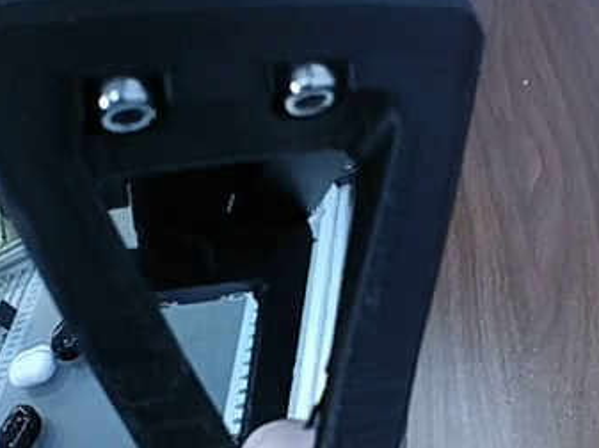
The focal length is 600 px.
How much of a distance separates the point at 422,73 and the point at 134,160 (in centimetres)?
3.3

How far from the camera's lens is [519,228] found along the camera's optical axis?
1.162 ft

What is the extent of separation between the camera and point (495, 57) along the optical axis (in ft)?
1.558

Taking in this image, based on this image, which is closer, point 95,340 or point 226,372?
point 95,340

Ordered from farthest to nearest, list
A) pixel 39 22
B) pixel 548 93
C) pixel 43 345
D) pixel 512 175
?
pixel 43 345
pixel 548 93
pixel 512 175
pixel 39 22

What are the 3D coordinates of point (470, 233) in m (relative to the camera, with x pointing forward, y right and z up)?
(0.374, 0.108, -0.006)

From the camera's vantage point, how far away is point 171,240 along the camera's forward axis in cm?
14.1

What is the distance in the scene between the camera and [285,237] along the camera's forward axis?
0.148m

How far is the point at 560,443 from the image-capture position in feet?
0.846

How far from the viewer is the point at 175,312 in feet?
1.602

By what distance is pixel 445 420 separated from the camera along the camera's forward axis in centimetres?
30.2

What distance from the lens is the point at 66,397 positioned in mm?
500

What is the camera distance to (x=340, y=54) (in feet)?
0.204

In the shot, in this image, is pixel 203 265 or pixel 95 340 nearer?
pixel 95 340

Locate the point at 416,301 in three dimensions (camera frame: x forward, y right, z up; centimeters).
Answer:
(6.8, 1.3, -0.9)

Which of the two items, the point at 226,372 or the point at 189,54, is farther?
the point at 226,372

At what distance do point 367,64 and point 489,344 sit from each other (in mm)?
283

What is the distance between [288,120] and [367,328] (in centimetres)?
2.4

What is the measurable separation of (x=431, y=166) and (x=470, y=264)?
0.308m

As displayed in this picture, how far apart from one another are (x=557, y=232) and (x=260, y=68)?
31.8 centimetres

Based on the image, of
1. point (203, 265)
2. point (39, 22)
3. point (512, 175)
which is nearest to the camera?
point (39, 22)

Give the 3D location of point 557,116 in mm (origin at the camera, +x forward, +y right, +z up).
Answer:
(393, 180, 77)

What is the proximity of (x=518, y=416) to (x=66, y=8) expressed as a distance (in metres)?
0.288
